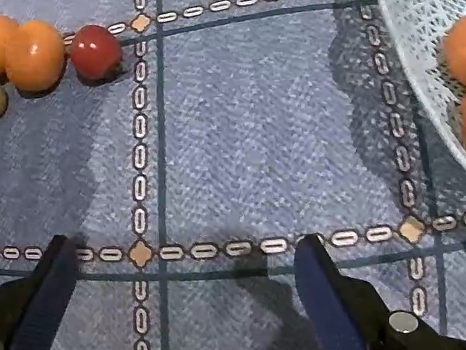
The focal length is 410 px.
Operator: With an aperture of 1 cm, is the gripper wide enough for the small red tomato near (x=95, y=50)?
(A) No
(B) Yes
Robot: A
Operator: Which side of the image should the small red tomato near (x=95, y=50) move toward to become horizontally centred?
(A) left
(B) right
Robot: B
